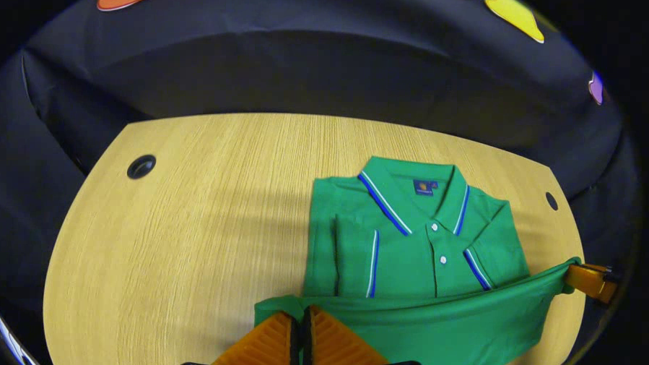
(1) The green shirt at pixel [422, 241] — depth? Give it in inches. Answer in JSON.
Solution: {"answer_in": 9.6}
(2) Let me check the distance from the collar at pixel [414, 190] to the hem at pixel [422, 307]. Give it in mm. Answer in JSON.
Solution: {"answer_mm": 172}
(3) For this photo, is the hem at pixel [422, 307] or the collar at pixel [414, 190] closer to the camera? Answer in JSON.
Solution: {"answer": "hem"}
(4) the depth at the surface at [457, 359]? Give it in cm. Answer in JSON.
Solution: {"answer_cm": 13.8}
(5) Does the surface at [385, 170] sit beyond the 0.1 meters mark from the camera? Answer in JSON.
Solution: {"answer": true}
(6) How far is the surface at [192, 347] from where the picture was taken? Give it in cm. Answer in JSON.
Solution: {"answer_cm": 13.5}
